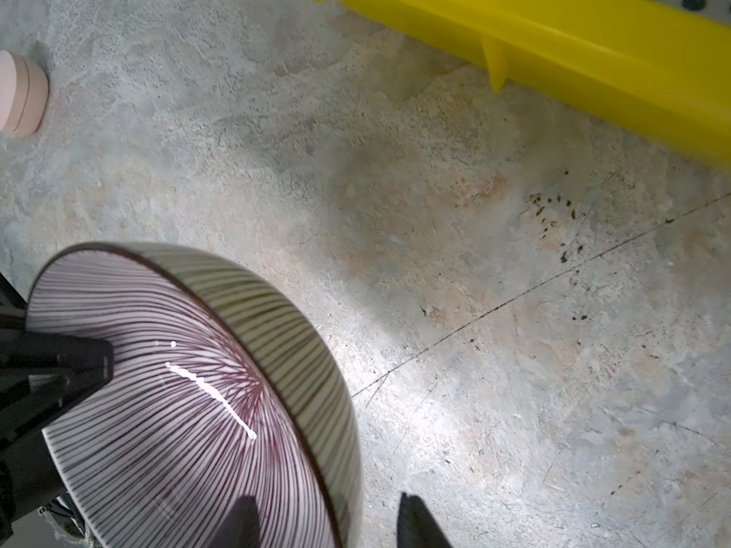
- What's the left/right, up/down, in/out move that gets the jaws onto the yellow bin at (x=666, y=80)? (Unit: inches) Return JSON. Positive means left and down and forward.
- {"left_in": -2.8, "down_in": -3.4, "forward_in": 1.2}
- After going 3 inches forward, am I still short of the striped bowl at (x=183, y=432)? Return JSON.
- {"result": false}
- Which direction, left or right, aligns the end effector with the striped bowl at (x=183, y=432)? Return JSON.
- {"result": "left"}
